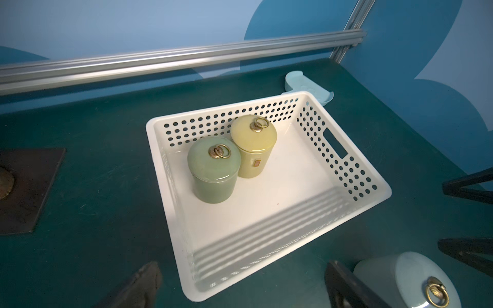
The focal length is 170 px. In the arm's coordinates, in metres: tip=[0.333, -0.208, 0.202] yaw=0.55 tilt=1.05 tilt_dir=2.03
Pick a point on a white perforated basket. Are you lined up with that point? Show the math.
White perforated basket: pixel (279, 191)
Where the gripper would land if it went straight down: (227, 275)
Offset right in the image: about 0.099 m
Offset up in the image: about 0.134 m
Image right, in the arm's axes = (cos(yaw), sin(yaw)) = (cos(0.55), sin(0.55)) = (0.853, 0.523)
Image up, in the arm's axes = (-sin(yaw), cos(yaw)) = (-0.523, 0.853)
Move = offset right * image right + offset up * image up = 0.099 * (0.853, 0.523) + 0.134 * (-0.523, 0.853) = (0.014, 0.166) m
Target = tip + move = (0.333, -0.208) + (0.014, 0.166) = (0.347, -0.042) m
Distance to move = sqrt(0.014^2 + 0.166^2) = 0.167 m
Lined up (within 0.02 m)? 0.167 >= 0.02, so no
